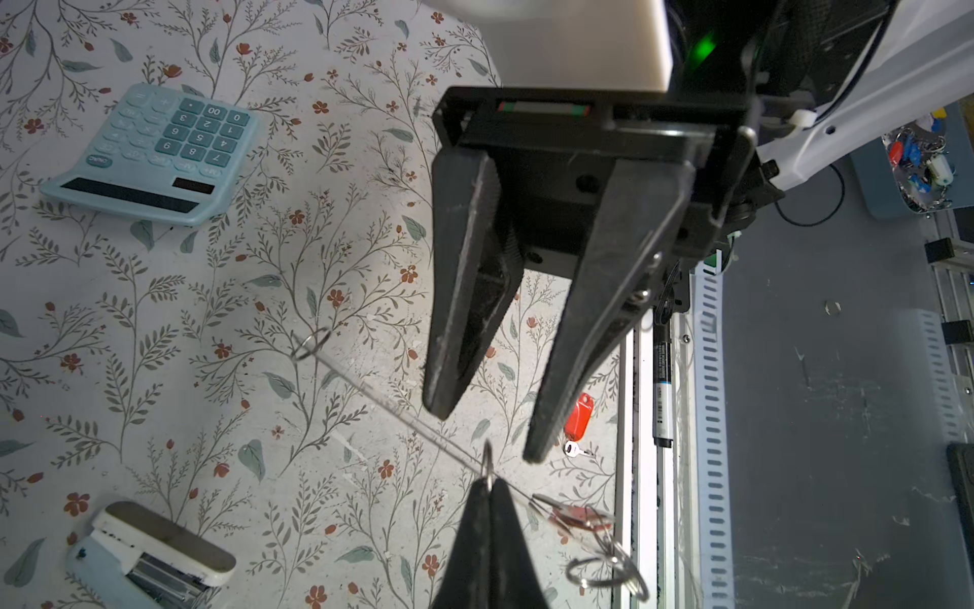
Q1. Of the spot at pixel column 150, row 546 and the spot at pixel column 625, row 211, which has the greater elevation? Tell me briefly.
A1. The one that's higher is the spot at pixel column 625, row 211.

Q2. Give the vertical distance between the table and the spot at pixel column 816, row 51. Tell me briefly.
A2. The spot at pixel column 816, row 51 is 26.0 cm above the table.

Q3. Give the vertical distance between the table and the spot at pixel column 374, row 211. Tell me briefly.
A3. Measured up from the table, the spot at pixel column 374, row 211 is at 0.0 cm.

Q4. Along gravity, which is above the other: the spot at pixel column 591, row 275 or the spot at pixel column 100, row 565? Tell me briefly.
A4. The one that's higher is the spot at pixel column 591, row 275.

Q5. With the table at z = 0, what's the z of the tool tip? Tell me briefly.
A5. To bring its tips level with the table, the hand must descend 25.5 cm.

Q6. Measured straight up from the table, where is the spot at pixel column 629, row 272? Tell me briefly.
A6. The spot at pixel column 629, row 272 is 27.7 cm above the table.

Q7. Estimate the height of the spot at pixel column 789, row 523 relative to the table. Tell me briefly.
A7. The spot at pixel column 789, row 523 is 0.0 cm above the table.

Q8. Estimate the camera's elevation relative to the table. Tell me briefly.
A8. The camera is 35.7 cm above the table.

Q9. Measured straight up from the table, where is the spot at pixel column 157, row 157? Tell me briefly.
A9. Measured up from the table, the spot at pixel column 157, row 157 is at 2.4 cm.

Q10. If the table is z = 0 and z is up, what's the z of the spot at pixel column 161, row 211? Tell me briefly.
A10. Measured up from the table, the spot at pixel column 161, row 211 is at 4.1 cm.

